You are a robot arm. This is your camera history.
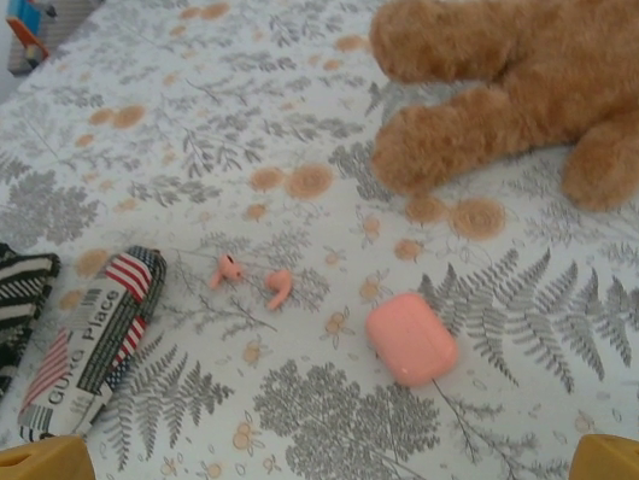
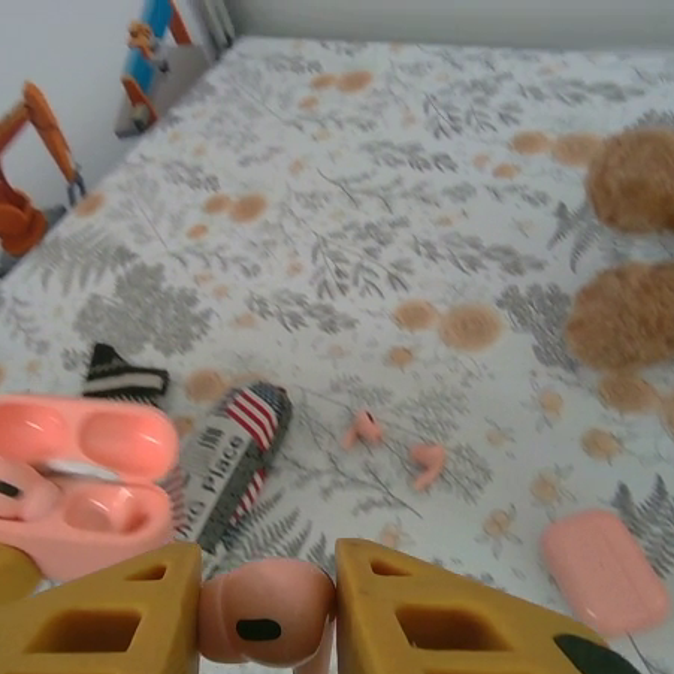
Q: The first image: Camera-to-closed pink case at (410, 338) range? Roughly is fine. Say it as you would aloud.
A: Two hundred ninety-three millimetres
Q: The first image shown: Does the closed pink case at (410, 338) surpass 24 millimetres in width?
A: Yep
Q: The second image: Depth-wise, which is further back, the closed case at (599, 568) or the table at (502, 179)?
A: The table
